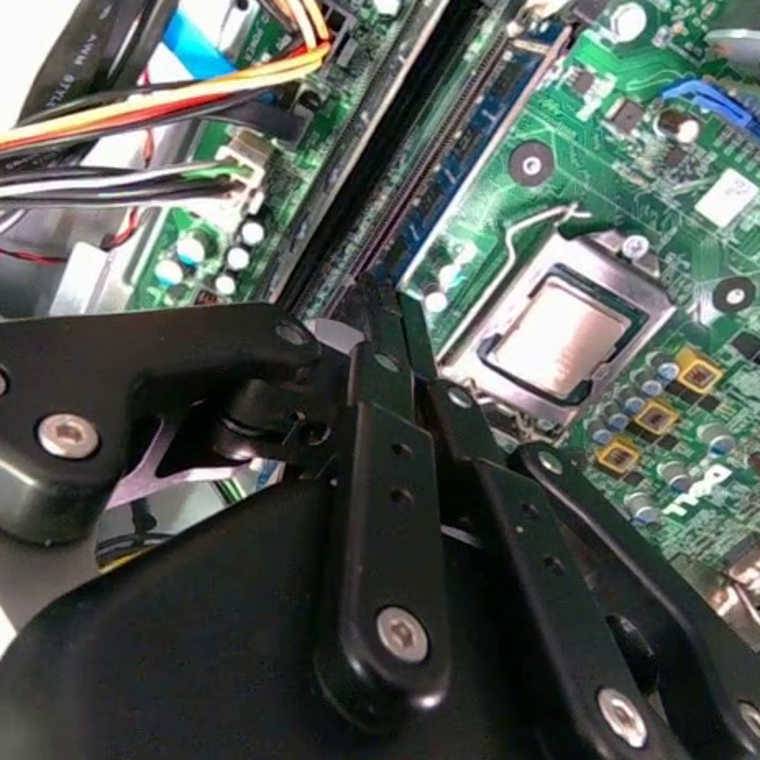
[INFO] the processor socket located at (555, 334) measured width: 5.7 centimeters.
